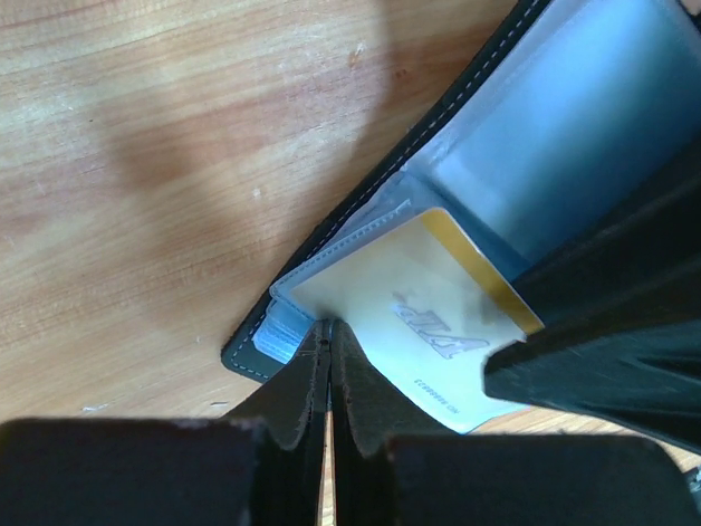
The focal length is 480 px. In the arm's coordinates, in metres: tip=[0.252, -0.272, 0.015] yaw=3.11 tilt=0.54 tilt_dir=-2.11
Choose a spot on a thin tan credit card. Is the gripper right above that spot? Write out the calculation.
Thin tan credit card: at (431, 309)
Where the gripper would land: (321, 316)
Error right in the picture ≈ 0.024 m
Error up in the picture ≈ 0.014 m
Picture right, in the arm's axes = (cos(yaw), sin(yaw)) = (cos(3.11), sin(3.11)) = (-1.000, 0.032)
Picture up, in the arm's axes = (-sin(yaw), cos(yaw)) = (-0.032, -1.000)
Move = error right × picture right + error up × picture up = 0.024 × (-1.000, 0.032) + 0.014 × (-0.032, -1.000) = (-0.024, -0.013) m
Goal = tip + move = (0.252, -0.272) + (-0.024, -0.013) = (0.228, -0.285) m
Length of the move = √((-0.024)² + (-0.013)²) = 0.027 m
Lined up (within 0.02 m)? 0.027 ≥ 0.02, so no
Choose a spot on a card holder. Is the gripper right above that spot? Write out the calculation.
Card holder: at (424, 151)
Where the gripper would land: (321, 316)
Error right in the picture ≈ 0.020 m
Error up in the picture ≈ 0.057 m
Picture right, in the arm's axes = (cos(yaw), sin(yaw)) = (cos(3.11), sin(3.11)) = (-1.000, 0.032)
Picture up, in the arm's axes = (-sin(yaw), cos(yaw)) = (-0.032, -1.000)
Move = error right × picture right + error up × picture up = 0.020 × (-1.000, 0.032) + 0.057 × (-0.032, -1.000) = (-0.022, -0.056) m
Goal = tip + move = (0.252, -0.272) + (-0.022, -0.056) = (0.230, -0.328) m
Length of the move = √((-0.022)² + (-0.056)²) = 0.060 m
Lined up (within 0.02 m)? 0.060 ≥ 0.02, so no
